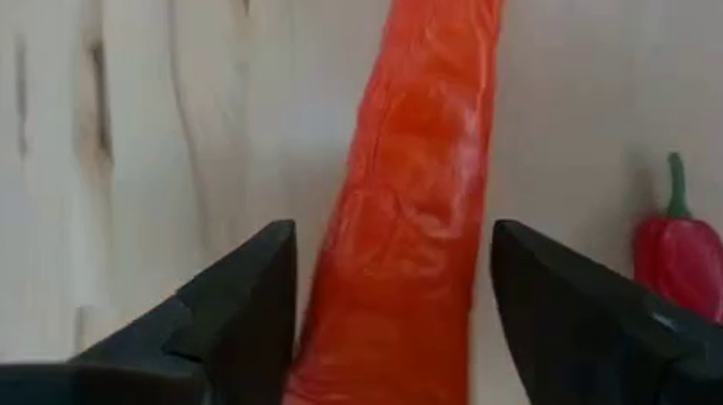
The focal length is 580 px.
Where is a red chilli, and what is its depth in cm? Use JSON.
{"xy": [683, 258], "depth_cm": 10.8}
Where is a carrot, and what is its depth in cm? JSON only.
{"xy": [416, 162], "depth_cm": 9.1}
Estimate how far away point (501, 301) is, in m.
0.100
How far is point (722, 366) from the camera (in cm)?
5.7
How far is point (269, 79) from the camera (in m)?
0.127
